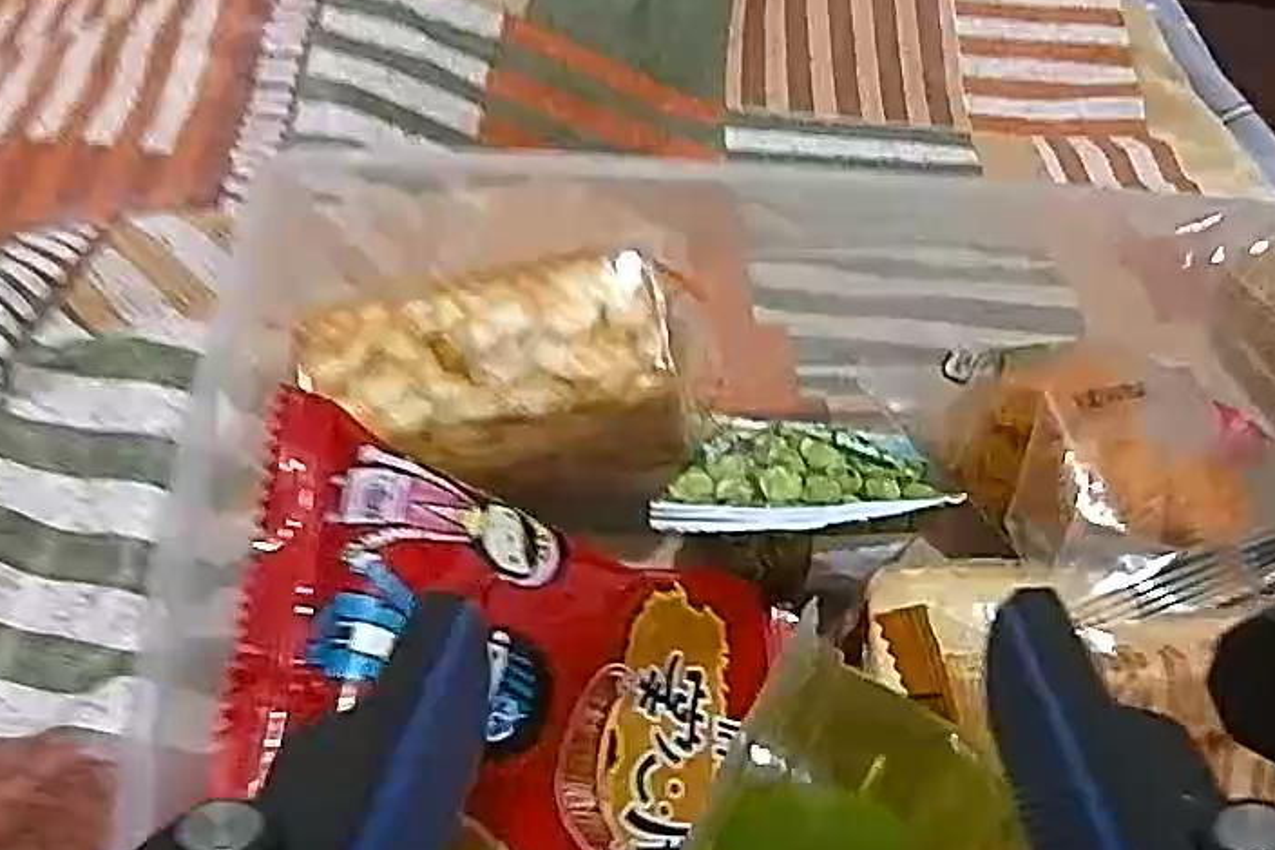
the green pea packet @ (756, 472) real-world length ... 50 mm
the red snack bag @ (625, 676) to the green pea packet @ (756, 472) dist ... 52 mm
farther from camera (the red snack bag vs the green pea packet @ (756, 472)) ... The green pea packet
